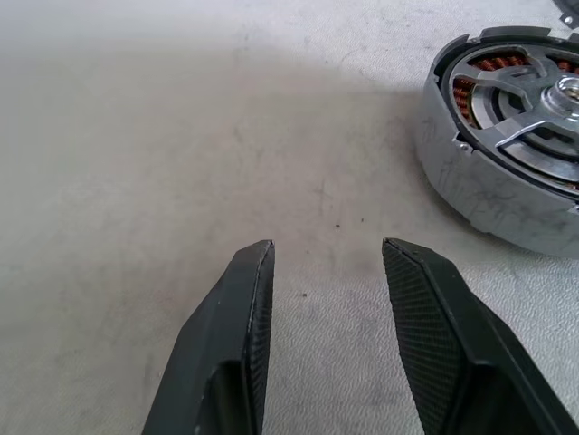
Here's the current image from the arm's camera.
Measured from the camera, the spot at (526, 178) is 0.096 metres away.
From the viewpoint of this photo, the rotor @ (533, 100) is 0.111 metres away.
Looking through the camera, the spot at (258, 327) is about 0.076 metres away.
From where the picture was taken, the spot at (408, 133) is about 0.144 metres away.
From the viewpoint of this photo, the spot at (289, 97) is 0.155 metres away.
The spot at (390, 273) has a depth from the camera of 0.108 metres.
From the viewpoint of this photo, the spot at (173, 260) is 0.111 metres away.
